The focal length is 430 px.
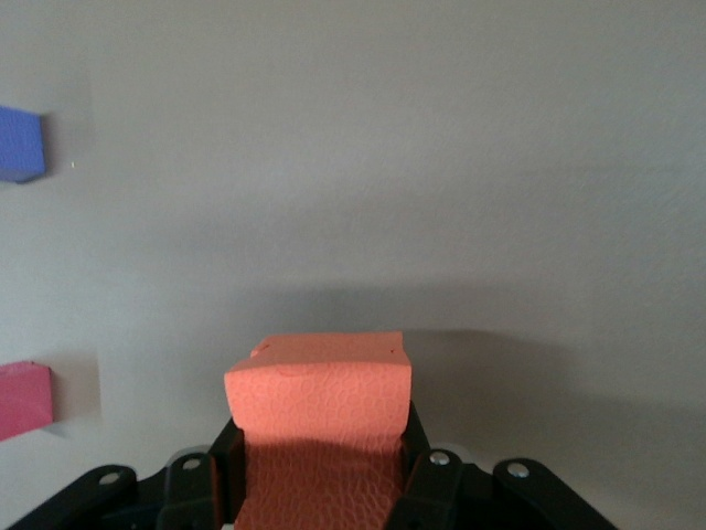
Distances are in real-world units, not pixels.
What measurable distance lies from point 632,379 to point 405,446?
0.127 metres

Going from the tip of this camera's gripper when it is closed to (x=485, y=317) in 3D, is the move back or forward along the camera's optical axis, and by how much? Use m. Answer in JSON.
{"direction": "forward", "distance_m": 0.057}

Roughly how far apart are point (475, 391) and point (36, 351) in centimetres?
45.3

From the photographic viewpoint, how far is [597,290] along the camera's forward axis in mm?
196

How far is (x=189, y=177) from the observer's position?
32.1 cm

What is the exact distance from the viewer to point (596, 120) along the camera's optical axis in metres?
0.194

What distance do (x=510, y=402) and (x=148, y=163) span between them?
316 millimetres

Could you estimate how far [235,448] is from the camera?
13.0cm

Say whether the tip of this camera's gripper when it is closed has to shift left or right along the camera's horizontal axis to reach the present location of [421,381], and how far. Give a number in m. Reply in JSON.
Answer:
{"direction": "right", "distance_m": 0.048}

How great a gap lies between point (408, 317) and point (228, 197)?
15.6cm

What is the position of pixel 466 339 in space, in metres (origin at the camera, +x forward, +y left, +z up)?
(0.226, -0.058, -0.039)

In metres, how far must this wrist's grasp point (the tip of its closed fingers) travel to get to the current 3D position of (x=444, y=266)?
0.107

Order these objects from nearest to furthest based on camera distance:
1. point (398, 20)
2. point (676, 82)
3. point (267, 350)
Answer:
point (267, 350), point (676, 82), point (398, 20)

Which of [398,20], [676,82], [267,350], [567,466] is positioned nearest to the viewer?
[267,350]

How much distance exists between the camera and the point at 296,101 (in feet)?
0.892

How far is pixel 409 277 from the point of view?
0.788 feet

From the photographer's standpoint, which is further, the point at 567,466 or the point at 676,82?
the point at 567,466

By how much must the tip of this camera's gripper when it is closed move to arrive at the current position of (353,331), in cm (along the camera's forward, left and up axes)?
(9.5, -0.9, 2.0)

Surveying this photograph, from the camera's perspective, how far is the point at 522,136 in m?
0.209

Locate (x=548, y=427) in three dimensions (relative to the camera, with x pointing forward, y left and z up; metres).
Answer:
(0.209, -0.095, -0.079)

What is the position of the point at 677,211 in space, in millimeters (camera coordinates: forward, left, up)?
(181, -138, 24)

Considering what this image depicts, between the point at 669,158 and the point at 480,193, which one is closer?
the point at 669,158

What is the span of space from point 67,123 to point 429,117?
0.355 meters

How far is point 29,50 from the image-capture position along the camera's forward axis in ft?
1.376

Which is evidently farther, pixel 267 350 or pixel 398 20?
pixel 398 20

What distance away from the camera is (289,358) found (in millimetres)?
137

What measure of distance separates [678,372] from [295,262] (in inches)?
8.22
